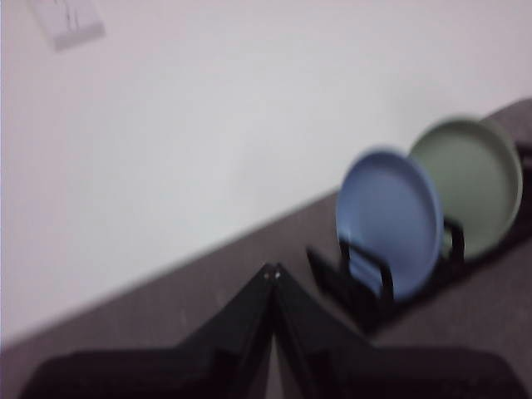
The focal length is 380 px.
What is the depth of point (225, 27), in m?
0.72
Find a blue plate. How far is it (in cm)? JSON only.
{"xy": [388, 208], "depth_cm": 50.3}
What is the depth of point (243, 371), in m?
0.08
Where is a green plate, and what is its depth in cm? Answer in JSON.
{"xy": [470, 158], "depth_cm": 51.6}
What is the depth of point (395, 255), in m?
0.49
